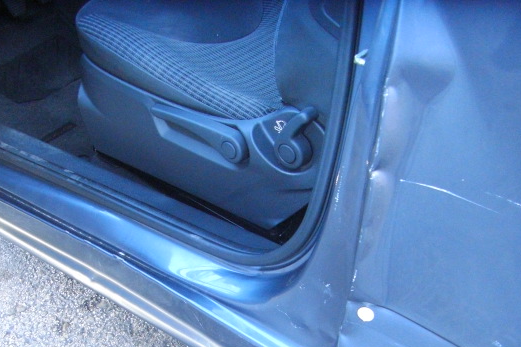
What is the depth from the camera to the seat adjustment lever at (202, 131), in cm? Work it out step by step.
Edge pixels: (156, 104), (247, 157)
Actual size across the line of sight ≈ 16.7 cm
Size in pixels = √((247 - 156)² + (157 - 104)²) = 105 px
Focal length ≈ 700 px
Depth = focal length × actual size / size in pixels = 700 × 16.7 / 105 = 111.3 cm
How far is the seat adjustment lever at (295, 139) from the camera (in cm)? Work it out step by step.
Edge pixels: (303, 109), (296, 170)
Actual size across the line of sight ≈ 8.8 cm
Size in pixels = √((303 - 296)² + (170 - 109)²) = 61 px
Depth = focal length × actual size / size in pixels = 700 × 8.8 / 61 = 101.0 cm
